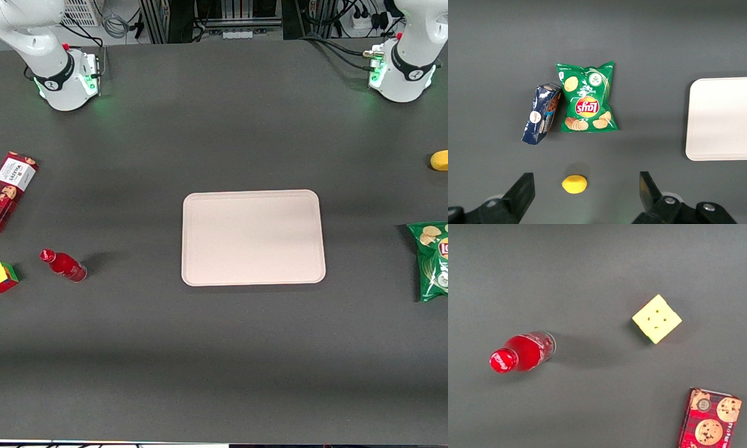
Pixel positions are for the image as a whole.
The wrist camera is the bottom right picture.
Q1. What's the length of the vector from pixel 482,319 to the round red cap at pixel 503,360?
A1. 212 mm

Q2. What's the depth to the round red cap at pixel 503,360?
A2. 386 mm

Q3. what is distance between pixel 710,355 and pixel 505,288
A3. 371 mm

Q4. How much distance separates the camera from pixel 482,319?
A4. 571 mm

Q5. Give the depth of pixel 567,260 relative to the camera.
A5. 555 mm

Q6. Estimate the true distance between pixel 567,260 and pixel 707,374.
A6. 312 mm

